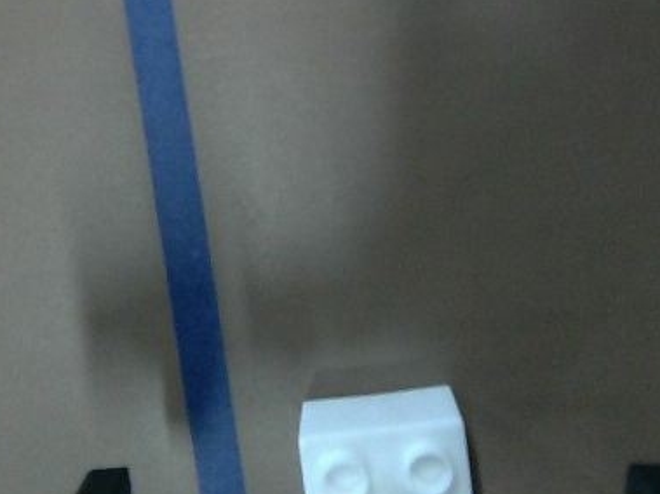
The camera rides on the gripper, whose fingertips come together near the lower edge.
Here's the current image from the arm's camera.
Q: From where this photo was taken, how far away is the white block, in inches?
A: 6.4
